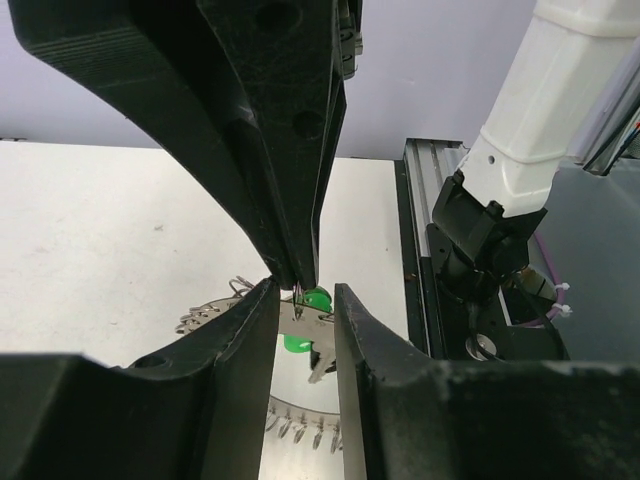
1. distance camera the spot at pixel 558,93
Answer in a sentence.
The spot at pixel 558,93 lies at roughly 25.8cm from the camera.
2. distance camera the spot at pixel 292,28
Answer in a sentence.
The spot at pixel 292,28 lies at roughly 7.2cm from the camera.
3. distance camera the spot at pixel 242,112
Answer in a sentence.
The spot at pixel 242,112 lies at roughly 10.7cm from the camera.
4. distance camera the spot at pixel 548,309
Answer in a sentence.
The spot at pixel 548,309 lies at roughly 43.8cm from the camera.
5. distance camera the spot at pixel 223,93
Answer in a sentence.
The spot at pixel 223,93 lies at roughly 9.9cm from the camera.
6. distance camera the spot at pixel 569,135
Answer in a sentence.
The spot at pixel 569,135 lies at roughly 28.9cm from the camera.
